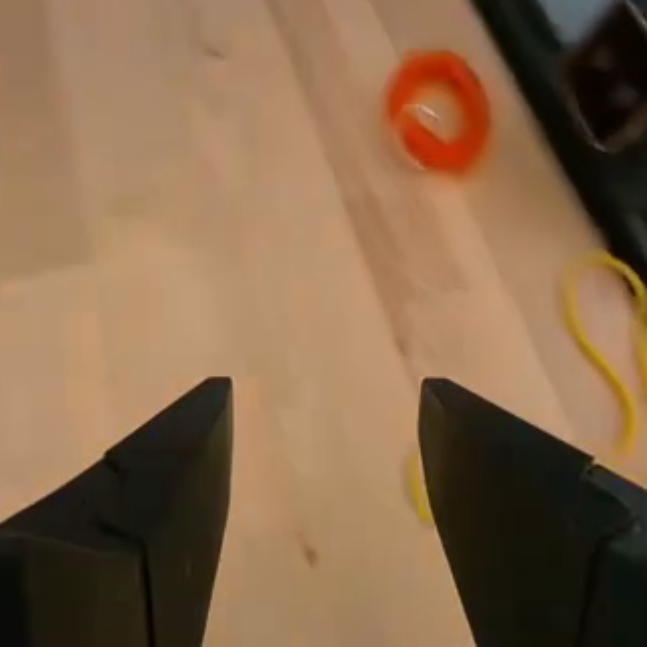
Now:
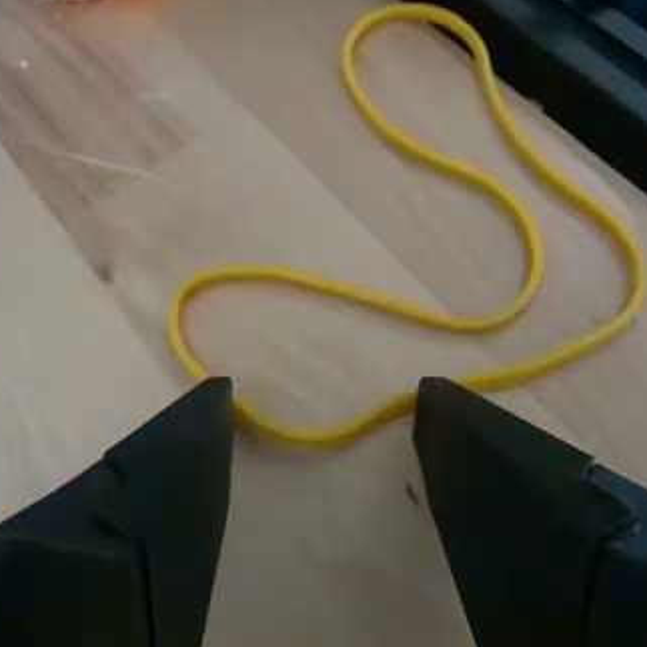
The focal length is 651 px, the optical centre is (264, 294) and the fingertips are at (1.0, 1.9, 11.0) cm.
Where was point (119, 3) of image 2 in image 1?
[445, 180]
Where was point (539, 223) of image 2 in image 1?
[638, 421]
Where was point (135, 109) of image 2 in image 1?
[439, 253]
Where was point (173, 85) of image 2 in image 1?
[464, 248]
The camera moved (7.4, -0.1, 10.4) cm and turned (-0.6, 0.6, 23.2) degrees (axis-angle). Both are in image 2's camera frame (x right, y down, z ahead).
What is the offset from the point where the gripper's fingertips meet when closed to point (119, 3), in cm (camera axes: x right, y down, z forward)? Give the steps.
Match in image 1: (445, 180)
Lens distortion: small
With the camera's turn undone = (445, 180) rotated by (0.6, -0.6, -23.2) degrees = (377, 113)
Disparity in x = 377 - 119 = 258 px
Pixels from centre = 377 - 264 = 113 px
Depth = (focal length * move right - pixels from centre * move ahead) / disparity = (651 * 7.4 - 113 * 10.4) / 258 = (4817.4 - 1175.2) / 258 = 3642.2 / 258 = 14.1 cm
Right of the camera = (x - centre x) * depth / focal length = (119 - 264) * 14.1 / 651 = -3.1 cm
Down from the camera = (y - centre y) * depth / focal length = (3 - 294) * 14.1 / 651 = -6.3 cm
Offset = (right, down, depth) - fingertips = (-3.1, -6.3, 14.1) - (1.0, 1.9, 11.0) = (-4.1, -8.2, 3.1) cm
Between the fingers? no
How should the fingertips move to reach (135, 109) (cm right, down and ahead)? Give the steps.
Match in image 1: (439, 253)
Lens distortion: small
With the camera's turn undone = (439, 253) rotated by (0.6, -0.6, -23.2) degrees = (401, 182)
Disparity in x = 401 - 135 = 266 px
Pixels from centre = 401 - 264 = 137 px
Depth = (focal length * move right - pixels from centre * move ahead) / disparity = (651 * 7.4 - 137 * 10.4) / 266 = (4817.4 - 1424.8) / 266 = 3392.6 / 266 = 12.8 cm
Right of the camera = (x - centre x) * depth / focal length = (135 - 264) * 12.8 / 651 = -2.5 cm
Down from the camera = (y - centre y) * depth / focal length = (109 - 294) * 12.8 / 651 = -3.6 cm
Offset = (right, down, depth) - fingertips = (-2.5, -3.6, 12.8) - (1.0, 1.9, 11.0) = (-3.5, -5.5, 1.8) cm
Between the fingers? no
